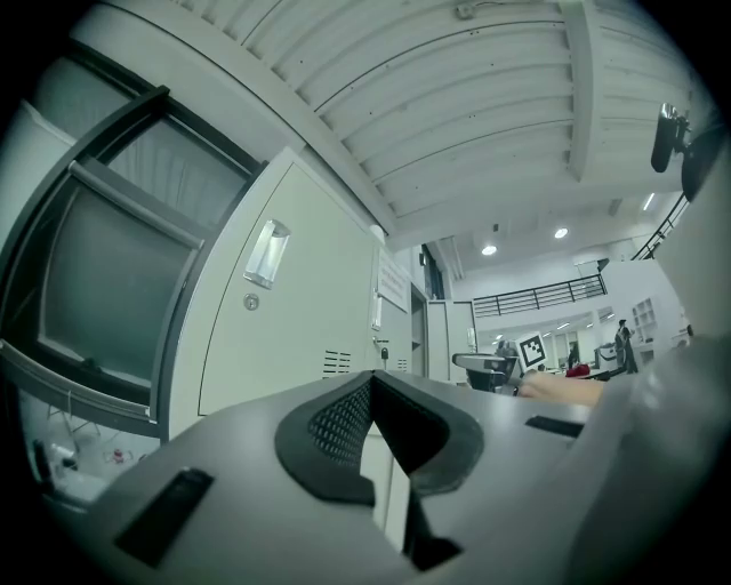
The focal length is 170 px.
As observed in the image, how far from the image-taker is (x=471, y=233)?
16.037 ft

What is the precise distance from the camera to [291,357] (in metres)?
0.226

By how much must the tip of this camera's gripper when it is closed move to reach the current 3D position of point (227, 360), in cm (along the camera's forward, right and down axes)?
(4.5, -16.6, 2.7)

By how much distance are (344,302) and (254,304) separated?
0.176 metres

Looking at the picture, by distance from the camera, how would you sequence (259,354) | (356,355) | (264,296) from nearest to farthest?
(259,354) → (264,296) → (356,355)

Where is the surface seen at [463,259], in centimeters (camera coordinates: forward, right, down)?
(598.1, 360.9, -112.7)

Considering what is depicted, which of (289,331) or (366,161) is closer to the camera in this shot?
(289,331)

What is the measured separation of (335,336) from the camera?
305mm

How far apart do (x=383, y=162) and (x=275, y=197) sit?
1.343 meters

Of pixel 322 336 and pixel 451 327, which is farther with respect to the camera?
pixel 451 327

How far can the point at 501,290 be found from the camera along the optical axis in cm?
540.1

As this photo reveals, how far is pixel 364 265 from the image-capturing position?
16.96 inches

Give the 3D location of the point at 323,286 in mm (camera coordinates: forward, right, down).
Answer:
(304, -79, -6)

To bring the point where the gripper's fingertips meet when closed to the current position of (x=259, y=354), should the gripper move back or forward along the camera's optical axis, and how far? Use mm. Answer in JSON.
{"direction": "forward", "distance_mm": 79}

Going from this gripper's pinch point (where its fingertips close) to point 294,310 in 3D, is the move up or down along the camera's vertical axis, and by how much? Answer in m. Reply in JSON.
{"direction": "up", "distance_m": 0.023}

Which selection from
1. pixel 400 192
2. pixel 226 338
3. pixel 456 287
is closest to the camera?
pixel 226 338

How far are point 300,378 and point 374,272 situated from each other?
0.315 meters

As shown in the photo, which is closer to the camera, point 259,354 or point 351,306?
point 259,354

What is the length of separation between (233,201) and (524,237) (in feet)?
23.941

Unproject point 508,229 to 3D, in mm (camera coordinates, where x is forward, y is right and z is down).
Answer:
(4450, 4530, -1949)

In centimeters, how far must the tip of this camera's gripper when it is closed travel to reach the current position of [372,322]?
30.7

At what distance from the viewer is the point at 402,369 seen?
0.506m

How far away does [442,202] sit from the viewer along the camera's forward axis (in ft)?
4.865

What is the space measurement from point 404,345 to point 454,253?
19.704ft

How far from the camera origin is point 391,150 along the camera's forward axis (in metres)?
1.109

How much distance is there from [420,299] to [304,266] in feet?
2.428

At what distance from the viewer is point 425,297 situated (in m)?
0.880
